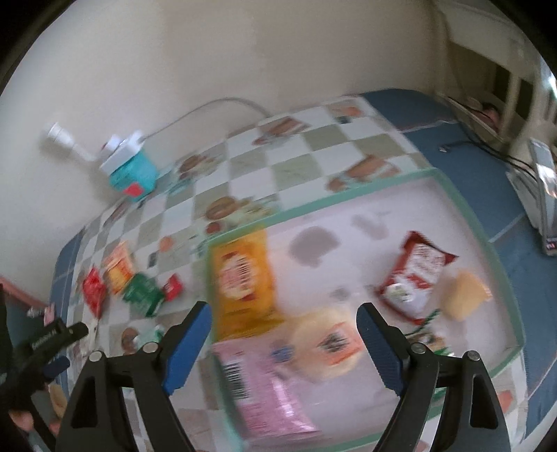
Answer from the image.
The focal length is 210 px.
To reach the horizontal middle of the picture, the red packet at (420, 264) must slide left.
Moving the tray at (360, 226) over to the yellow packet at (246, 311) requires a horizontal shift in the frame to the left.
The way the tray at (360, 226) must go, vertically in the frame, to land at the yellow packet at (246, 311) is down.
